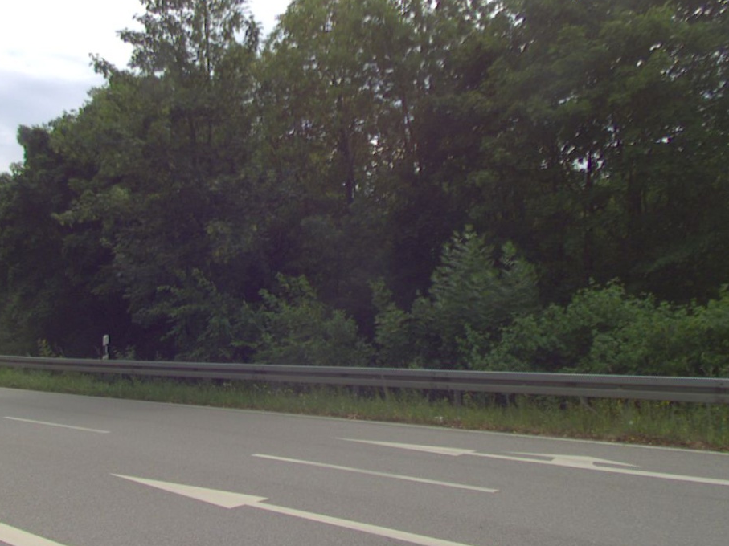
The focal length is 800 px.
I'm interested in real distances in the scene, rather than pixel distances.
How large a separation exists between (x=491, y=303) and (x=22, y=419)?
27.1 ft

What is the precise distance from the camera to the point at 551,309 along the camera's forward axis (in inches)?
548

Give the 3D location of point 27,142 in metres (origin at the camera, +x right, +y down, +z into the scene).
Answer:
(-13.24, -5.07, 30.13)

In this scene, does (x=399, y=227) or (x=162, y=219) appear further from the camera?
(x=399, y=227)

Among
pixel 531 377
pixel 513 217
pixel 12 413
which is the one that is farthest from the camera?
pixel 513 217

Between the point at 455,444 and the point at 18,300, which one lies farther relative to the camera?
the point at 18,300

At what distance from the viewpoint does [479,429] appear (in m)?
11.8

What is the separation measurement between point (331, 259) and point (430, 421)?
13.7m

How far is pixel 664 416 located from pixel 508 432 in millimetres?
1901

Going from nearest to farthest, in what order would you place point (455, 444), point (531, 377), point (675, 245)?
point (455, 444) → point (531, 377) → point (675, 245)

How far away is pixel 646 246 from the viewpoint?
19.3 m

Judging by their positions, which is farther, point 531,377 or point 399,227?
point 399,227

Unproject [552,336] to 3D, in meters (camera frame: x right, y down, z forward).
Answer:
(3.05, 1.03, 14.09)

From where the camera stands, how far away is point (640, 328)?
12.7 meters

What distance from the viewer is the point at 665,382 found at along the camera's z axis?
1102 cm

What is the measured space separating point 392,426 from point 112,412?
5.39 meters

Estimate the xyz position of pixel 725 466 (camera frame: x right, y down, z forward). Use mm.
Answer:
(3573, 1924, 8813)

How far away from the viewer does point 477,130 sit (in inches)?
794

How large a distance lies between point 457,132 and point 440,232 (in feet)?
8.71

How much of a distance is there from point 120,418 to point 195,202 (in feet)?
26.8

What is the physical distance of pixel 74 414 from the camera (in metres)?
13.7

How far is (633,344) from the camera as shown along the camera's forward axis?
41.7 ft

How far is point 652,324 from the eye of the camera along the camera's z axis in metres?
12.5
